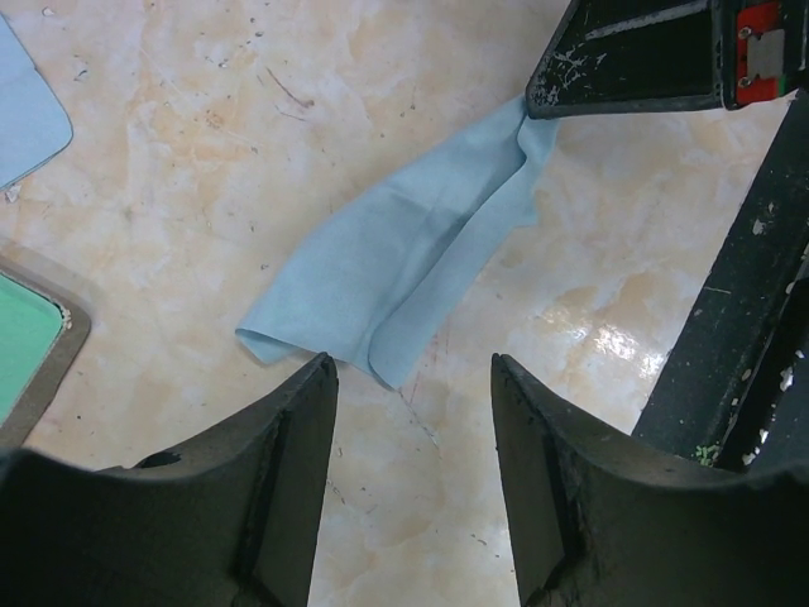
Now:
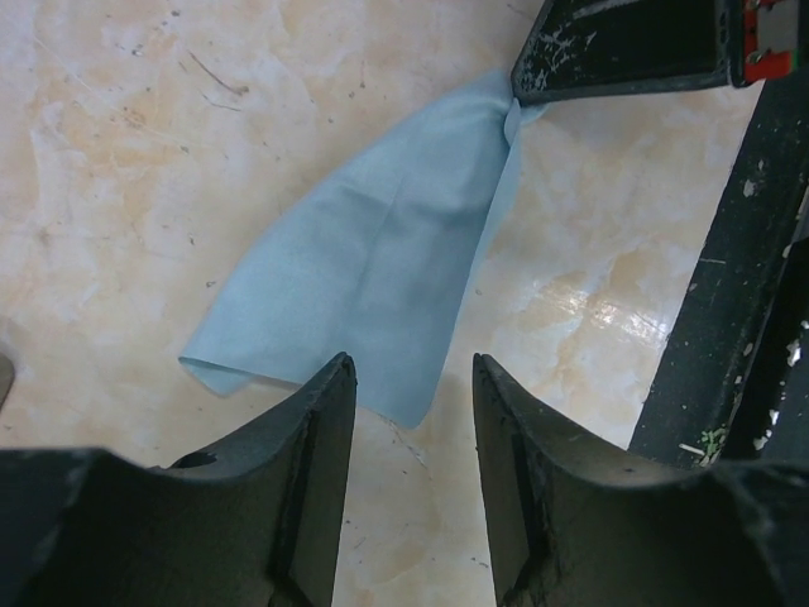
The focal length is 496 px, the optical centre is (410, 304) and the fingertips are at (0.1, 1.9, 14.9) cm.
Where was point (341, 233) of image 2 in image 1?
[386, 232]
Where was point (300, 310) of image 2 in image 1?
[341, 295]
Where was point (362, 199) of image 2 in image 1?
[406, 204]
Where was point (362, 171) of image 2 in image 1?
[408, 180]
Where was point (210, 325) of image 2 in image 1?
[265, 303]
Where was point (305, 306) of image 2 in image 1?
[346, 292]
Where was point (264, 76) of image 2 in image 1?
[329, 93]
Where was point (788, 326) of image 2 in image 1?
[783, 355]
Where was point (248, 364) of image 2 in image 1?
[296, 339]
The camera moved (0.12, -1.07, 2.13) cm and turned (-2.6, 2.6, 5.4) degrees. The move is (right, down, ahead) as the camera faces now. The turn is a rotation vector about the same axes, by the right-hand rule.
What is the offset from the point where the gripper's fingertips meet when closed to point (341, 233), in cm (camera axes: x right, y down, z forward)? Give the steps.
Same point in image 1: (386, 232)
Lens distortion: small
Without the rotation = (386, 232) rotated by (2.6, -2.6, -5.4) degrees = (355, 212)
Shift in y = 212 - 233 = -21 px
Pixels from centre = 212 - 304 = -92 px
Depth = (focal length * move down - pixels from centre * move ahead) / shift = (496 * (-1.07) - (-92) * 2.13) / (-21) = (-530.72 - (-195.96)) / (-21) = -334.76 / (-21) = 15.9 cm
Right of the camera = (x - centre x) * depth / focal length = (341 - 410) * 15.9 / 496 = -2.2 cm
Down from the camera = (y - centre y) * depth / focal length = (233 - 304) * 15.9 / 496 = -2.3 cm
From the fingertips = (right, down, depth) - fingertips = (-2.2, -2.3, 15.9) - (0.1, 1.9, 14.9) = (-2.3, -4.2, 1.0) cm
Between the fingers? no
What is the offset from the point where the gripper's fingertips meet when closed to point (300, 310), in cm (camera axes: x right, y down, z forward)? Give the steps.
Same point in image 1: (341, 295)
Lens distortion: small
Without the rotation = (341, 295) rotated by (2.6, -2.6, -5.4) degrees = (316, 280)
Shift in y = 280 - 310 = -30 px
Pixels from centre = 280 - 304 = -24 px
Depth = (focal length * move down - pixels from centre * move ahead) / shift = (496 * (-1.07) - (-24) * 2.13) / (-30) = (-530.72 - (-51.12)) / (-30) = -479.6 / (-30) = 16.0 cm
Right of the camera = (x - centre x) * depth / focal length = (300 - 410) * 16.0 / 496 = -3.5 cm
Down from the camera = (y - centre y) * depth / focal length = (310 - 304) * 16.0 / 496 = 0.2 cm
From the fingertips = (right, down, depth) - fingertips = (-3.5, 0.2, 16.0) - (0.1, 1.9, 14.9) = (-3.6, -1.7, 1.1) cm
Between the fingers? no
